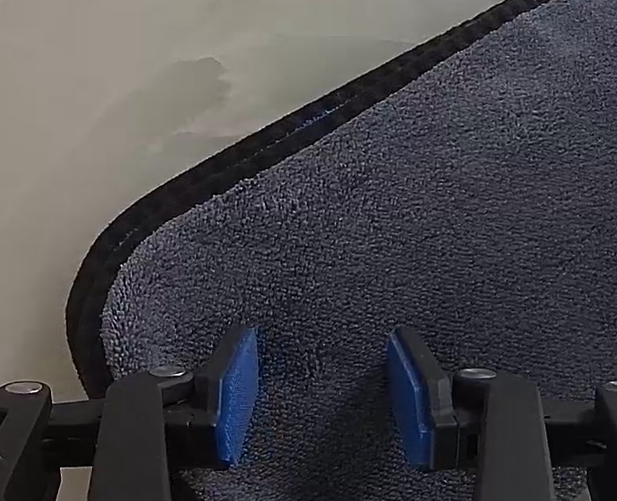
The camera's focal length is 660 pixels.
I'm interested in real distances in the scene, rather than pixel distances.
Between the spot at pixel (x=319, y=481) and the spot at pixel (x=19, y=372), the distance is 102 mm.
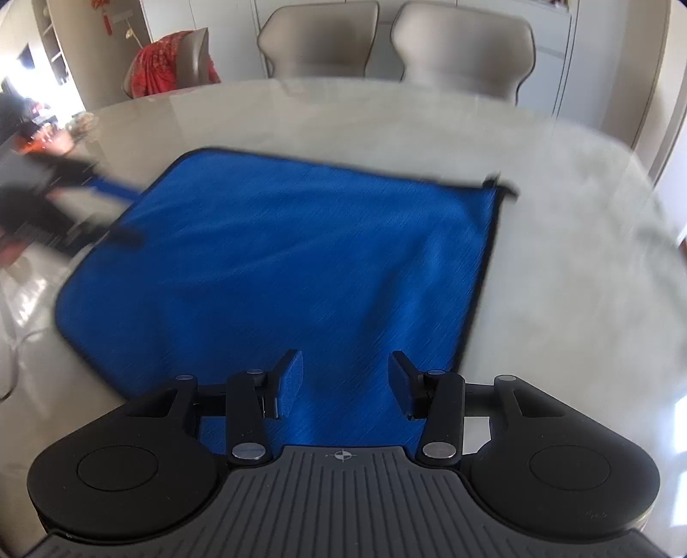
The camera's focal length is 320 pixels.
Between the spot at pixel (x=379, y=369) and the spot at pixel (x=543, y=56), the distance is 1210 mm.
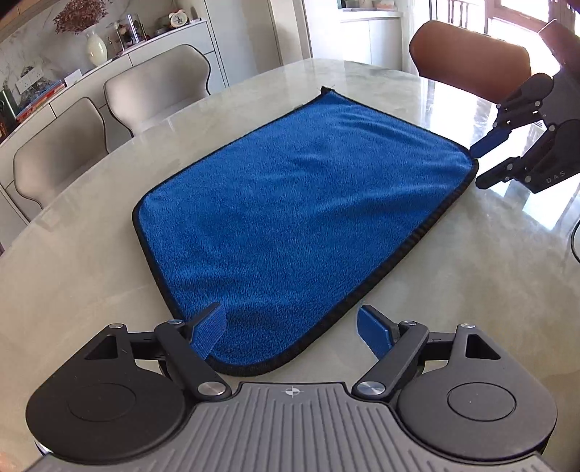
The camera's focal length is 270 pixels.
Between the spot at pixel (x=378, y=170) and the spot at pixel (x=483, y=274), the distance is 156 mm.
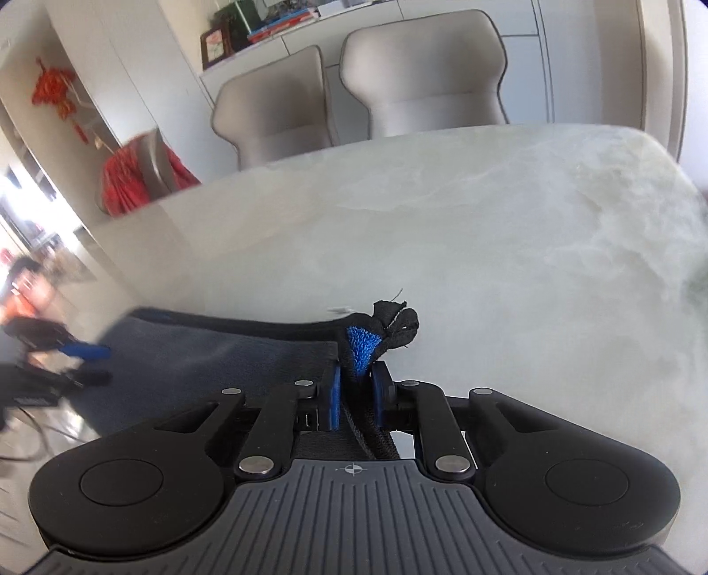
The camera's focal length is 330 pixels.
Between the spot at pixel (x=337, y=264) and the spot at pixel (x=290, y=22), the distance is 1240 mm.
